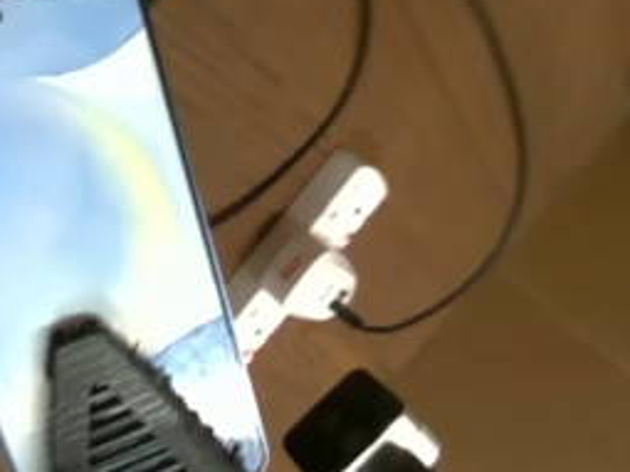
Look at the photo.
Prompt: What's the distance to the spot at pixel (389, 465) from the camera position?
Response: 25.4cm.

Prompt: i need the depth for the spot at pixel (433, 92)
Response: 58.7cm.

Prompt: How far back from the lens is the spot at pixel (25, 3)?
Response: 19.6cm.

